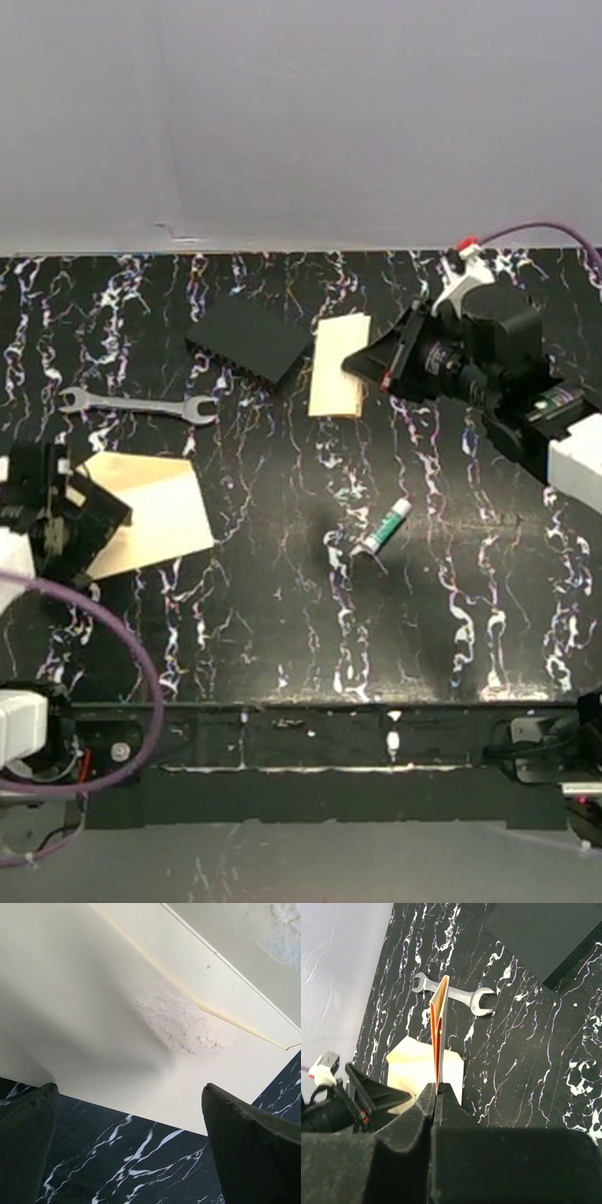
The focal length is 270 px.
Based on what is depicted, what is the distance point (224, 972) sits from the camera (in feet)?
0.495

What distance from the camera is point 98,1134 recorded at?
18.0cm

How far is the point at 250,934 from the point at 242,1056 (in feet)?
0.267

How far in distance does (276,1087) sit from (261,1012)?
0.089 metres

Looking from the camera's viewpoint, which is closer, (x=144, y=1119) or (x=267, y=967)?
(x=267, y=967)

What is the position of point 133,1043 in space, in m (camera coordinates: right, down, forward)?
(-0.009, -0.006, 0.151)

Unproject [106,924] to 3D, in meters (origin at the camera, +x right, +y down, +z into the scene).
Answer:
(-0.019, -0.055, 0.115)

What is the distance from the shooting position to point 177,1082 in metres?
0.182

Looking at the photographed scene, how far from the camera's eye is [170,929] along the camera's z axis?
5.02 inches

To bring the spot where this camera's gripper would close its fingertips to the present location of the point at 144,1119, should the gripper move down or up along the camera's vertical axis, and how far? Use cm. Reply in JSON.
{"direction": "down", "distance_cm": 2.7}

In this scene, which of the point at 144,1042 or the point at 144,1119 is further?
the point at 144,1119

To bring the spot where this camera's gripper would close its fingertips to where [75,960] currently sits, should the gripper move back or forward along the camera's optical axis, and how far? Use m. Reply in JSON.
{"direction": "back", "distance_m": 0.032}

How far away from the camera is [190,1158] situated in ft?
0.793

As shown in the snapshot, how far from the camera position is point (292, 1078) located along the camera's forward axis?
24.0 centimetres

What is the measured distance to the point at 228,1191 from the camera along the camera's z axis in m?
0.109

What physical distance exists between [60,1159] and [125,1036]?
98mm

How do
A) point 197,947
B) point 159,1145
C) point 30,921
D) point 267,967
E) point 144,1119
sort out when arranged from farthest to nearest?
1. point 159,1145
2. point 144,1119
3. point 267,967
4. point 197,947
5. point 30,921

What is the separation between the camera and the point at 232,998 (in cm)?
16.3

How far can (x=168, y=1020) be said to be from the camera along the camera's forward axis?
152 mm

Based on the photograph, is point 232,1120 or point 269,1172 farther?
point 232,1120

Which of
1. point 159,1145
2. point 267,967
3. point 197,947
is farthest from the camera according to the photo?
point 159,1145

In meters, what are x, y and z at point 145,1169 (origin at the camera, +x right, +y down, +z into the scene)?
(-0.004, 0.096, 0.223)

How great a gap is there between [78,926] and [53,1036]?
0.169 ft

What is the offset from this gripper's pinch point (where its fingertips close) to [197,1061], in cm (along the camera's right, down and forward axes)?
(4.2, -1.4, 2.9)

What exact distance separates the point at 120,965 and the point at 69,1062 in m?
0.056

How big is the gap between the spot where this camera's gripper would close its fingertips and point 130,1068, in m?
0.015

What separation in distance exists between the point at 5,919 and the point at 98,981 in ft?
0.145
